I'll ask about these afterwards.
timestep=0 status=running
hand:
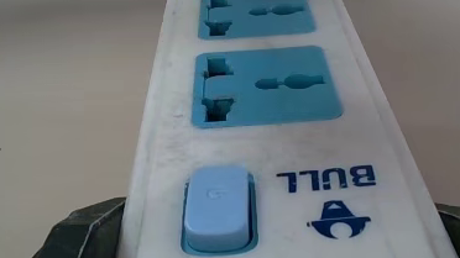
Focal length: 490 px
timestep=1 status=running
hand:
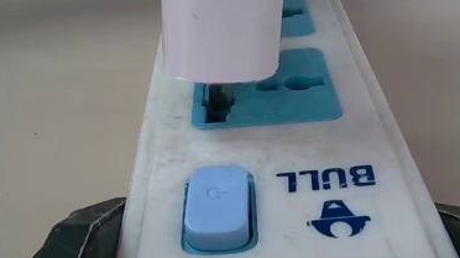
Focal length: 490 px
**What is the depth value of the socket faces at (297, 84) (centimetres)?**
Roughly 11.1 cm from the viewpoint.

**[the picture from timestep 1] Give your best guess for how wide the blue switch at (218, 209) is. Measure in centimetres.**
I'd put it at 1.1 cm.

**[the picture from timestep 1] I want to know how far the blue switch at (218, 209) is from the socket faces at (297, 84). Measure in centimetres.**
Close to 4.5 cm.

